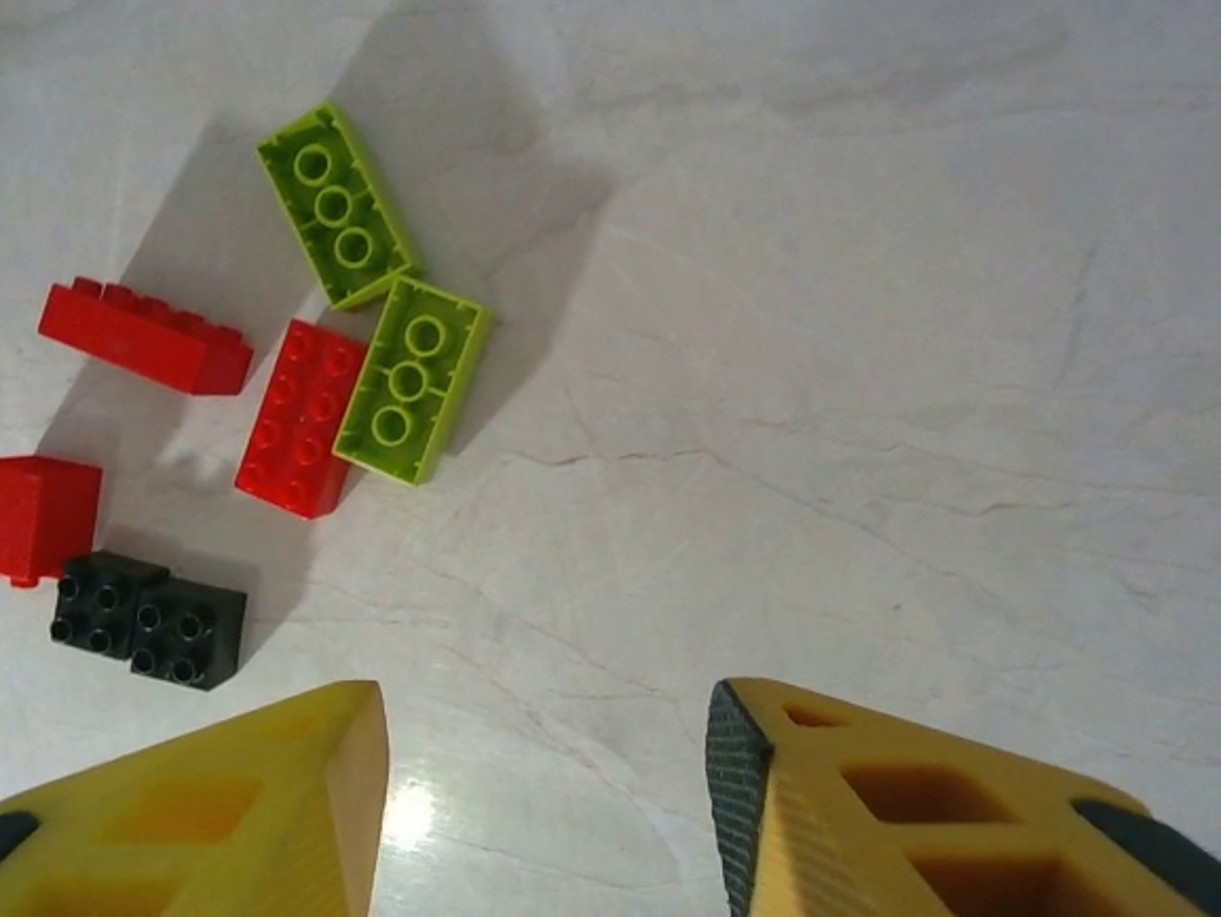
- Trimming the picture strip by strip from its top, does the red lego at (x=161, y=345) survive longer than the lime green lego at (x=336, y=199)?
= yes
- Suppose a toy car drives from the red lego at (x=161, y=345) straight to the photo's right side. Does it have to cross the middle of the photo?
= yes
